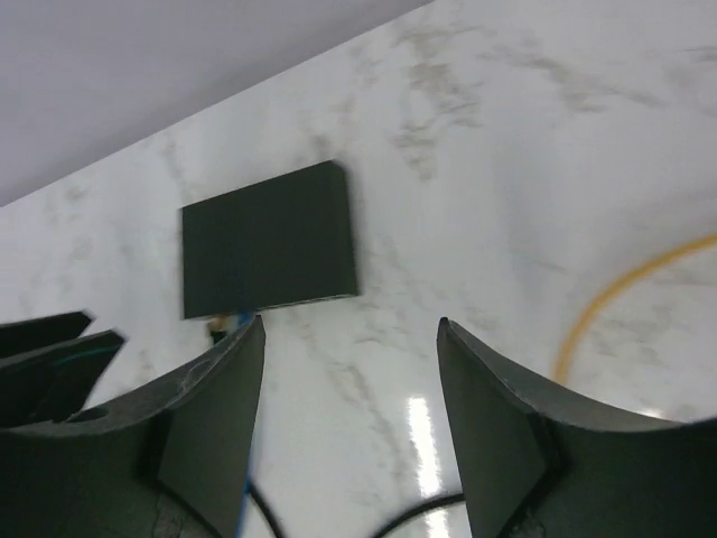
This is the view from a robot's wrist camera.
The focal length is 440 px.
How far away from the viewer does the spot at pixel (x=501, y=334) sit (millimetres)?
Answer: 275 mm.
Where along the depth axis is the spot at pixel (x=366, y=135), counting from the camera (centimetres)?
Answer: 33.6 cm.
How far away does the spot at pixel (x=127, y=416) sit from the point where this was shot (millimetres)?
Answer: 72 mm.
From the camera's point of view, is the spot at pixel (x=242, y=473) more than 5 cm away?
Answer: Yes.
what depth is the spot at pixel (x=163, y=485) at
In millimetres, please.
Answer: 70 mm.
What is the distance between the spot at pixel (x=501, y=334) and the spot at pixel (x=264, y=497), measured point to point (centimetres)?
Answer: 22.2 cm.
